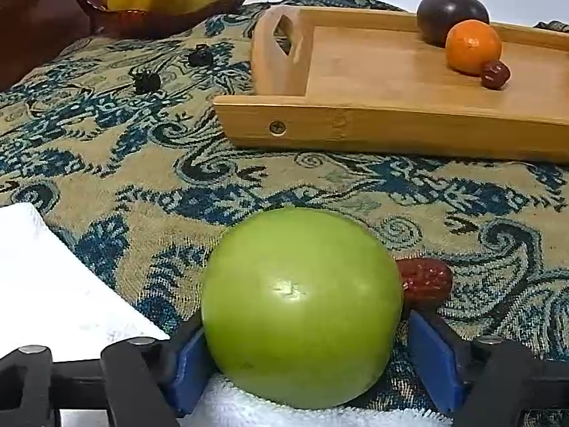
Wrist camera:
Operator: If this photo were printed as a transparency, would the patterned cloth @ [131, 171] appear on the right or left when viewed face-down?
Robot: Right.
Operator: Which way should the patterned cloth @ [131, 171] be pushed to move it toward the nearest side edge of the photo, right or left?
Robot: Left.
